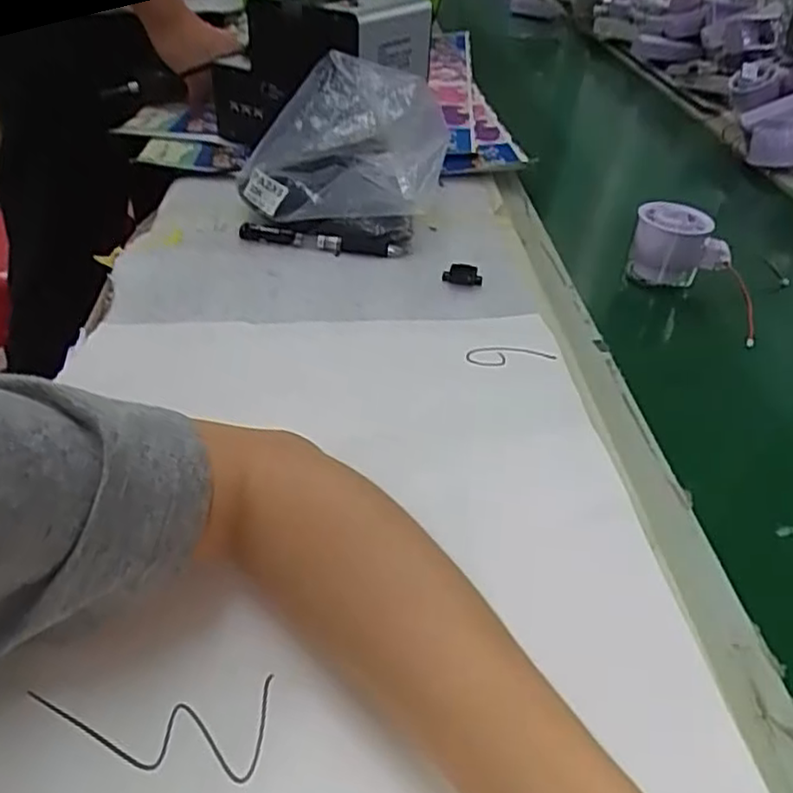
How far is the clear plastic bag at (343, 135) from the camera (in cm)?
57.2
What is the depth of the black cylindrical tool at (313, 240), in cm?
56.4
